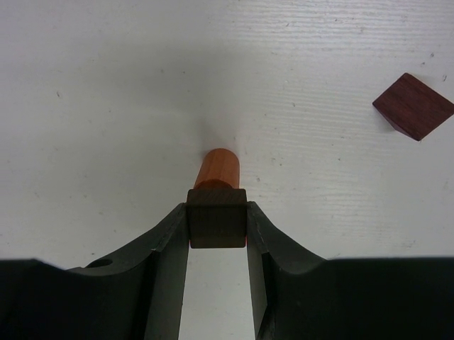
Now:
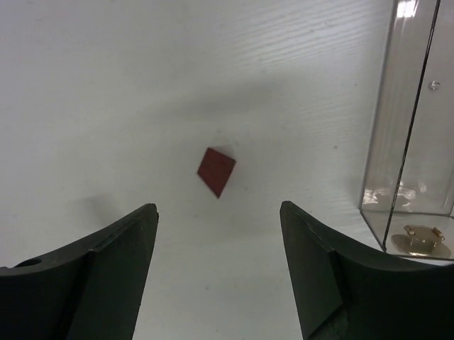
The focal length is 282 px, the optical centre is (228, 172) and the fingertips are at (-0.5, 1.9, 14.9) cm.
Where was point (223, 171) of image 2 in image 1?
[437, 108]
